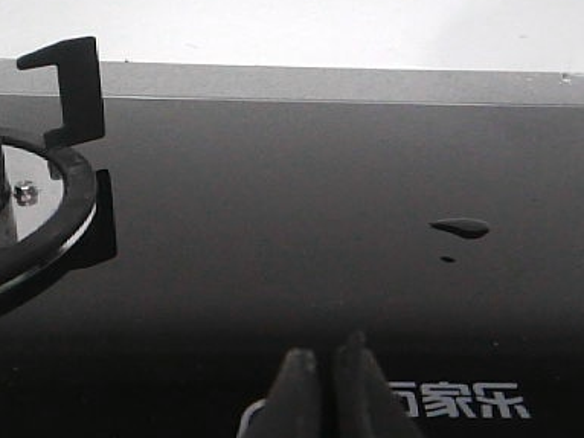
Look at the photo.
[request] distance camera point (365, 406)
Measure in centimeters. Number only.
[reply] 8.7
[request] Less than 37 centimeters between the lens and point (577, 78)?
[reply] No.
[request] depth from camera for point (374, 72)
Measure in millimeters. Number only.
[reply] 540
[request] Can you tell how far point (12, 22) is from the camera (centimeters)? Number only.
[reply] 53.5
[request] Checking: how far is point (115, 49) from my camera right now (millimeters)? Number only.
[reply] 544
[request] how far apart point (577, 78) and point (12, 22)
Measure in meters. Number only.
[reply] 0.405
